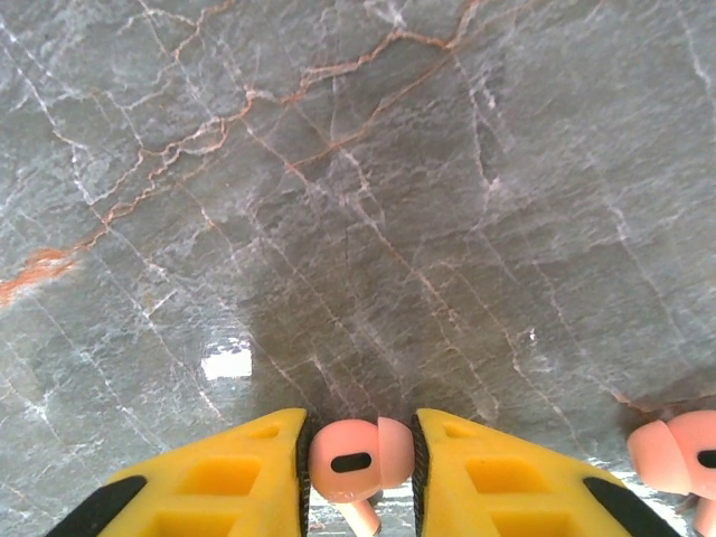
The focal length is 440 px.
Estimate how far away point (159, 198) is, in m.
0.080
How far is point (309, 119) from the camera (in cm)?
7.3
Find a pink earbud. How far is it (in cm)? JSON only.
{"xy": [347, 461], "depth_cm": 8.5}
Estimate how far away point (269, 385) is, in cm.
9.1
